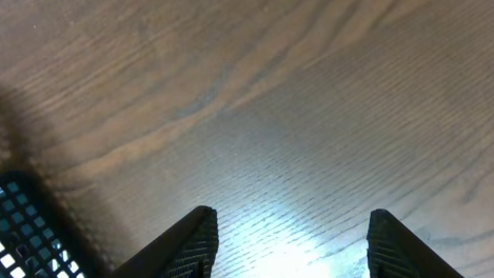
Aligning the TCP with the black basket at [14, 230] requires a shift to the left.
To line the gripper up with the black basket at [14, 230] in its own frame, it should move 217 millimetres to the left and 125 millimetres down.
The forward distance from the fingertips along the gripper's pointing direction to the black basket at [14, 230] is 128 millimetres.
